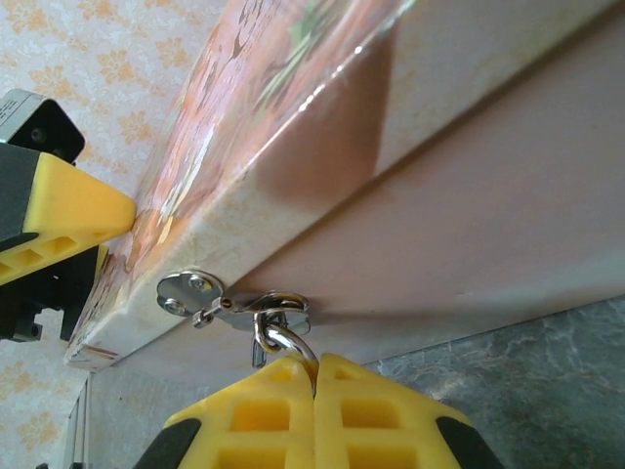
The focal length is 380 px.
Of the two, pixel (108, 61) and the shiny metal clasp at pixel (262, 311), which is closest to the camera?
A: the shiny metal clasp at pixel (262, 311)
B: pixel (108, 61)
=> A: the shiny metal clasp at pixel (262, 311)
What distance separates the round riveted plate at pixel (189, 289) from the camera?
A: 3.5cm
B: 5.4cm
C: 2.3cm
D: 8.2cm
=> D: 8.2cm
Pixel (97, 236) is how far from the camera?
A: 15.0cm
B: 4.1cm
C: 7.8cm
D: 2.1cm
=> A: 15.0cm
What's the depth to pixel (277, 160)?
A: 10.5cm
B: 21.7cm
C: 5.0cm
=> C: 5.0cm
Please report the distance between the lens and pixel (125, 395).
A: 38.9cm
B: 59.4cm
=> A: 38.9cm
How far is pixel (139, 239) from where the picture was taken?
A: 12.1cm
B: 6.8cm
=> A: 12.1cm
